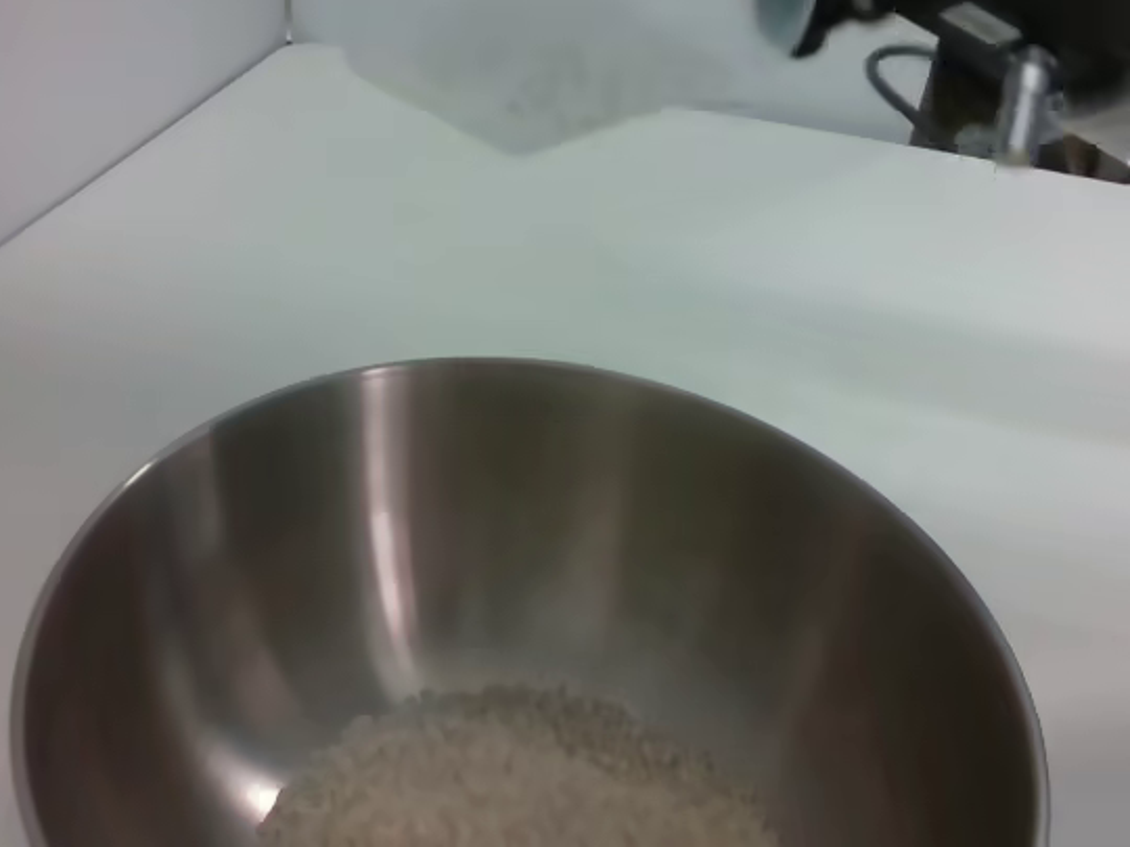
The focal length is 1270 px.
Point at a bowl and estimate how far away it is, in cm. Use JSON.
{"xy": [369, 538], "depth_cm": 38.5}
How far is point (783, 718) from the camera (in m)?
0.36
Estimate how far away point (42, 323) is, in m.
0.54
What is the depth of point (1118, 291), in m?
0.61
